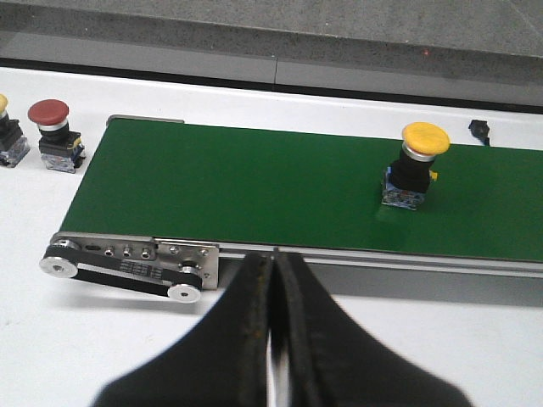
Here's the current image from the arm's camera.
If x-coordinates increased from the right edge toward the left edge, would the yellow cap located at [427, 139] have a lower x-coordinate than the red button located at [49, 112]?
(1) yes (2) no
1
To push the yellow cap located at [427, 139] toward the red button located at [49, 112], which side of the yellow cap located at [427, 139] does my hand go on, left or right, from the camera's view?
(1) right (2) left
1
